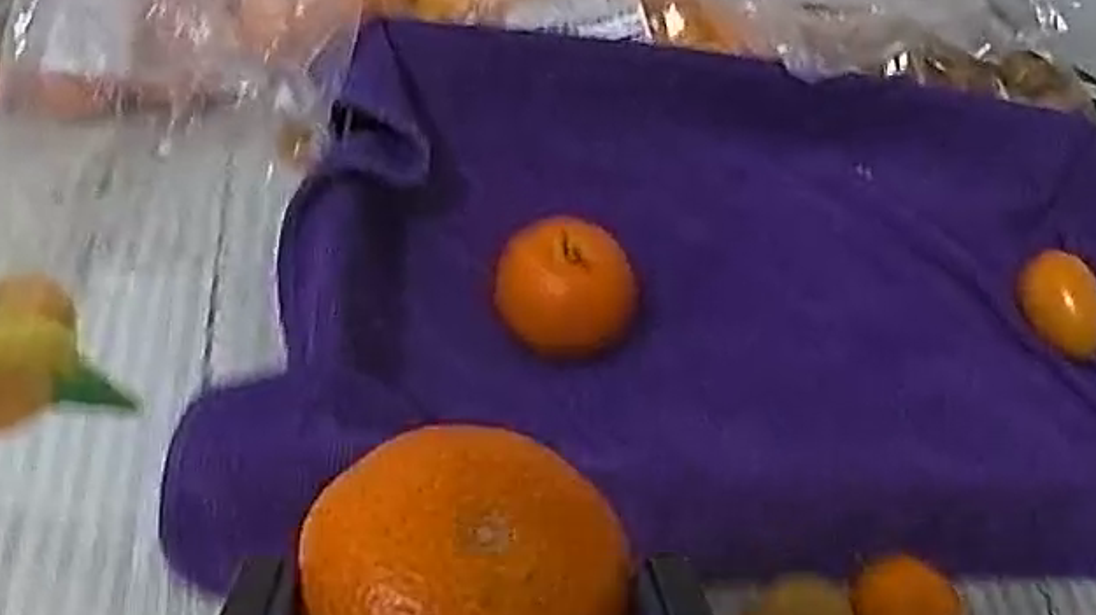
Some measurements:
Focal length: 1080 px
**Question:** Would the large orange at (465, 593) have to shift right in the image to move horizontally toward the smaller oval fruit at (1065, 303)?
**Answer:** Yes

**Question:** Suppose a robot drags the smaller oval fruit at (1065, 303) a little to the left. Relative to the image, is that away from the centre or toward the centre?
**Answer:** Toward the centre

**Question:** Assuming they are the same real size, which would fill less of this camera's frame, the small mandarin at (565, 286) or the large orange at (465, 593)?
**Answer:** The small mandarin

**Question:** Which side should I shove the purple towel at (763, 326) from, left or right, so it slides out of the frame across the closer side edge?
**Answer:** Left

